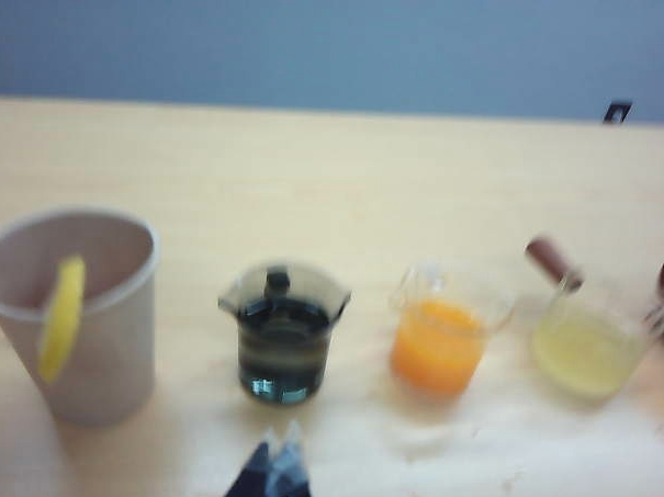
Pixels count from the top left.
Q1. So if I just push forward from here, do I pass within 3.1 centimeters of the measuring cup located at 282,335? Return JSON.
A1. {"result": false}

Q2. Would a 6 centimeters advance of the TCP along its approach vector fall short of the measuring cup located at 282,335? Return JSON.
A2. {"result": true}

